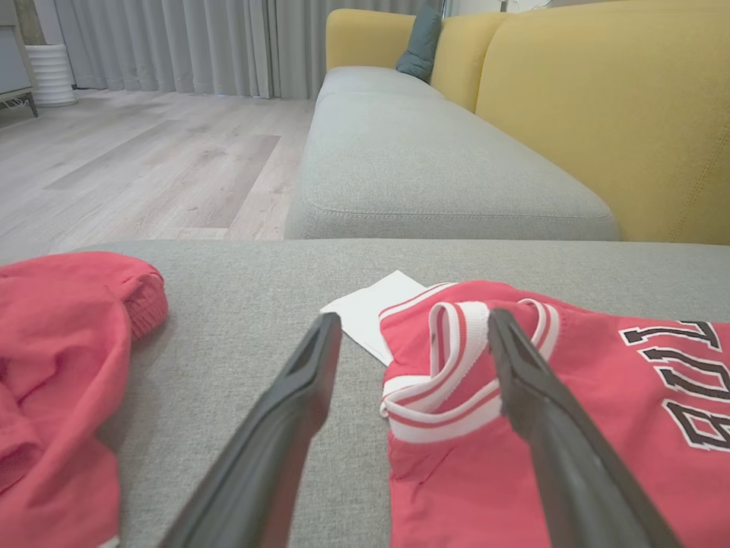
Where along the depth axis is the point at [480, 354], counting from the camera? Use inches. About 6.2 in from the camera.
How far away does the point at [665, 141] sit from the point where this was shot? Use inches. Roughly 21.4 in.
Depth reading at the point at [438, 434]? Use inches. 6.2 in.
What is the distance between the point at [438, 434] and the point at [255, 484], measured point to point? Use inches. Approximately 4.5 in.
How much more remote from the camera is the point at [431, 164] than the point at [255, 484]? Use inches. I'd say 23.0 in.
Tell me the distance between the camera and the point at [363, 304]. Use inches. Looks like 10.8 in.
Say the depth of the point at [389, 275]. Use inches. Somewhere near 11.9 in.
